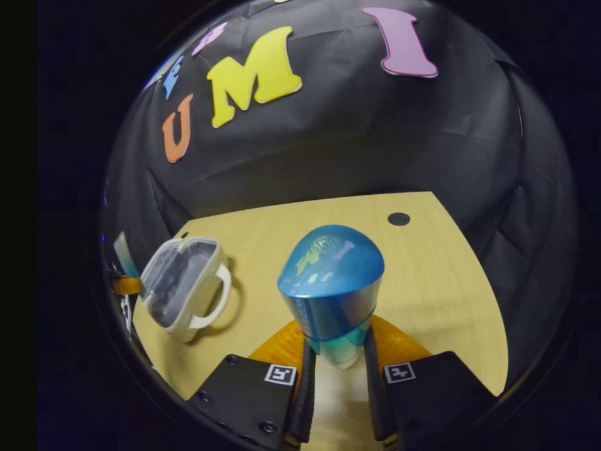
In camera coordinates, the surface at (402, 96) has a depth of 42cm.
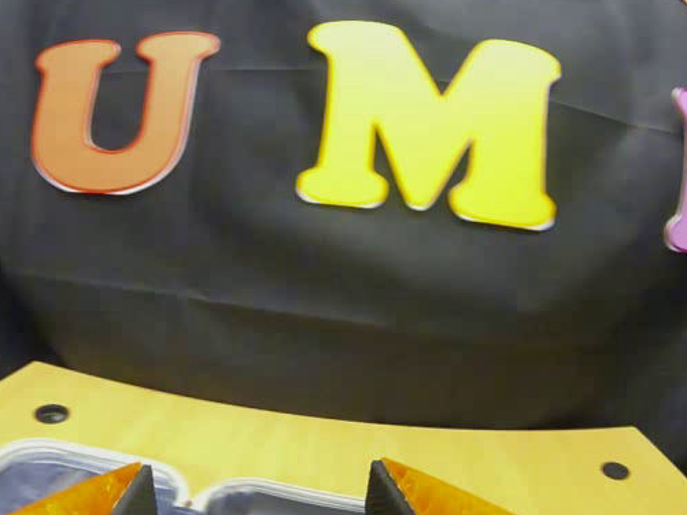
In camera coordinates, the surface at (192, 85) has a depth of 52cm.
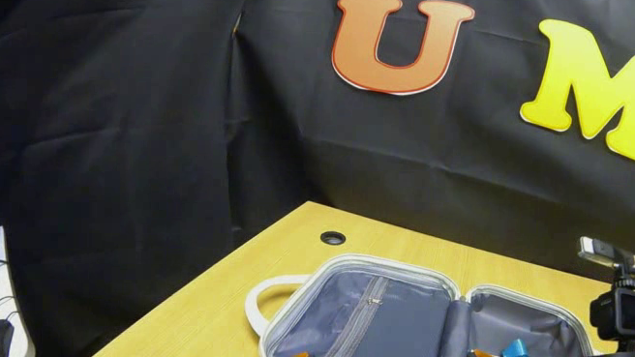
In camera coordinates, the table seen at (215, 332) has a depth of 34cm.
